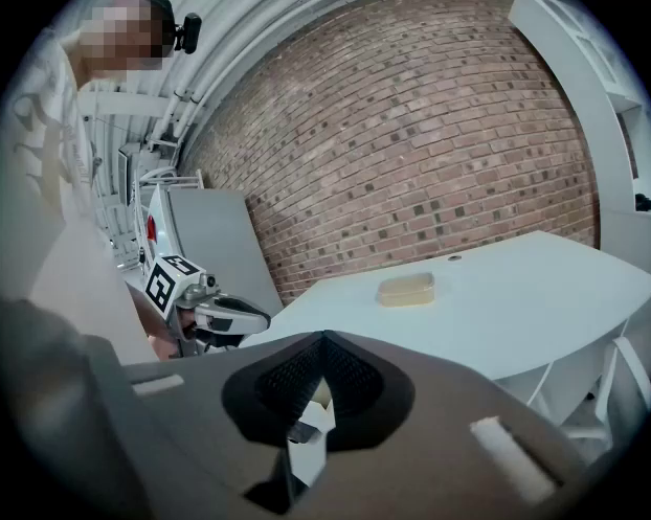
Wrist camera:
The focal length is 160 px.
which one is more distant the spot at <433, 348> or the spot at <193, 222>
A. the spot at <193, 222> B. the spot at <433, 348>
A
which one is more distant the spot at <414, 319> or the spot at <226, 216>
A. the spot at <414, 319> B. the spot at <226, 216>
B
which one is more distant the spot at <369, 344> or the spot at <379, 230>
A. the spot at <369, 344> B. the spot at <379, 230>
B
